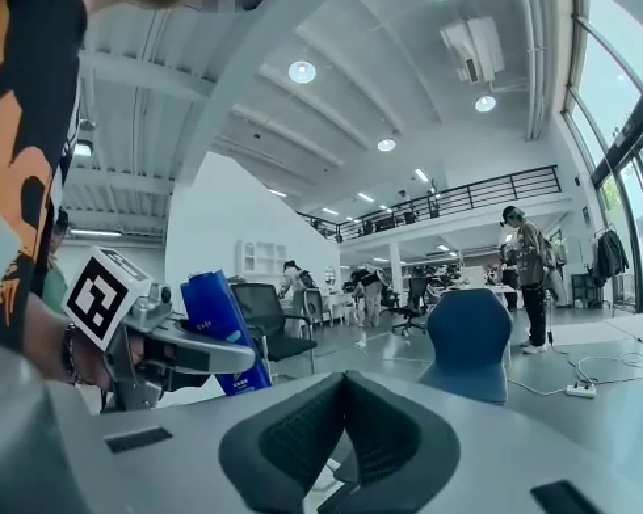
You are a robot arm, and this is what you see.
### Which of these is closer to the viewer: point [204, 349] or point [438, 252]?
point [204, 349]

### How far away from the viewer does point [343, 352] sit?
around 2.57 metres

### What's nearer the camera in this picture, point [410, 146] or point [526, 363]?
point [526, 363]

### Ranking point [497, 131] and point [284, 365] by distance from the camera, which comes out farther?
point [497, 131]

